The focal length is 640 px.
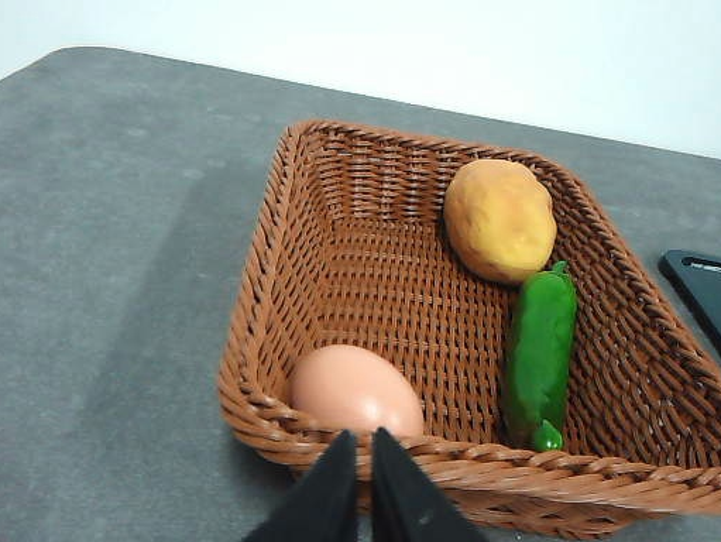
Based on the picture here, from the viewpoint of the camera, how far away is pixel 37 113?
1.687 ft

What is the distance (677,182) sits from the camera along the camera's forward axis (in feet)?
2.126

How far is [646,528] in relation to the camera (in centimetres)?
26.6

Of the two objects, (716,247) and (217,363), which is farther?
(716,247)

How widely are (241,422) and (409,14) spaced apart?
0.562m

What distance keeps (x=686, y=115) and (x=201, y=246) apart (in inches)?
22.96

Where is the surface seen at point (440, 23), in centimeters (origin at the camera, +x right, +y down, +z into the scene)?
(8.2, -25.4, 66.8)

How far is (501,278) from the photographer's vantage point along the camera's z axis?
37.6 cm

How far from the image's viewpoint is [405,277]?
0.387 meters

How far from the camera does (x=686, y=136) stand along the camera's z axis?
731 mm

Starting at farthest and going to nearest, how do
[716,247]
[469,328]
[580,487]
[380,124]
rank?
[380,124] → [716,247] → [469,328] → [580,487]

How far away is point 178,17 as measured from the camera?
0.671 meters

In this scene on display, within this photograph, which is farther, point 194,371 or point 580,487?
point 194,371

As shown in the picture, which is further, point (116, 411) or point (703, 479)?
point (116, 411)

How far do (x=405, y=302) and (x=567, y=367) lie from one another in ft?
0.327

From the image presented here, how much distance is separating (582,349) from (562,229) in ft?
0.322

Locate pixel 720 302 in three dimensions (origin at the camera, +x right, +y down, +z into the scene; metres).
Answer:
(0.244, 0.022, 0.435)

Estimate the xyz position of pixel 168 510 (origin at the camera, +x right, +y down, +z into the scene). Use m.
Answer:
(-0.070, 0.088, 0.234)

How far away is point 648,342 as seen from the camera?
0.945ft

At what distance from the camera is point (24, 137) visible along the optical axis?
47.3 centimetres

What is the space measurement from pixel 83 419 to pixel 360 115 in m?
0.464

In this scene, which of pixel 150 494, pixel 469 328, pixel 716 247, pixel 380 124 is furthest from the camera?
pixel 380 124

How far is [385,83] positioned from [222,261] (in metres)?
0.396
